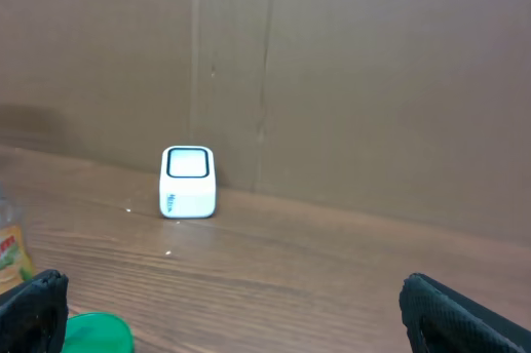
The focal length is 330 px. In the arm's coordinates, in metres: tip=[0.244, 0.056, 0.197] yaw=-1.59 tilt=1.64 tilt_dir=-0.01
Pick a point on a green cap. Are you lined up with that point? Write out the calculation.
Green cap: at (98, 332)
Where the gripper would land, going straight down: below the picture
Gap right in the picture ≈ -0.093 m
Gap up in the picture ≈ 0.097 m
Picture right, in the arm's axes = (cos(yaw), sin(yaw)) = (cos(-1.59), sin(-1.59)) = (-0.019, -1.000)
Picture up, in the arm's axes = (-sin(yaw), cos(yaw)) = (1.000, -0.019)
Move = gap right · picture right + gap up · picture up = -0.093 · (-0.019, -1.000) + 0.097 · (1.000, -0.019) = (0.099, 0.091) m
New position = tip + move = (0.244, 0.056) + (0.099, 0.091) = (0.343, 0.147) m
Distance to move = √(0.099² + 0.091²) = 0.134 m
Lined up (within 0.02 m)? 0.134 ≥ 0.02, so no
